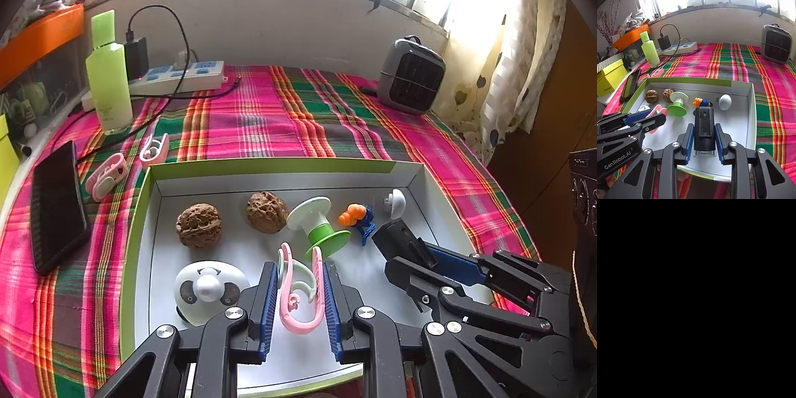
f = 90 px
- From the camera's point of view, which is nearer: the point at (x=696, y=146) or the orange-and-blue trinket at pixel (x=702, y=102)? Tell me briefly.
- That would be the point at (x=696, y=146).
- How far is the green-and-white spool at pixel (x=677, y=104) from me, looking through this camera? [millimetres] Tell me briefly.
- Somewhere near 150 mm.
- Depth of the white egg-shaped knob at pixel (x=725, y=102) from the viewer? [millimetres] Tell me briefly.
- Maybe 140 mm.
- Please report the distance between the lens and the point at (x=683, y=101). [millimetres] Tell me briefly.
- Around 162 mm.
- I want to know how far the point at (x=697, y=26) is from the camera. [millimetres] Tell me briefly.
- Maybe 404 mm.
- Depth estimate for the point at (x=739, y=145), please. [millimetres] Tell me briefly.
- Approximately 71 mm.
- What's the depth of the point at (x=714, y=53) in this frame? [millimetres] Tell me briefly.
- Roughly 311 mm.
- Which is farther out, the point at (x=667, y=66) or the point at (x=661, y=80)? Tell me briefly.
- The point at (x=667, y=66) is farther.
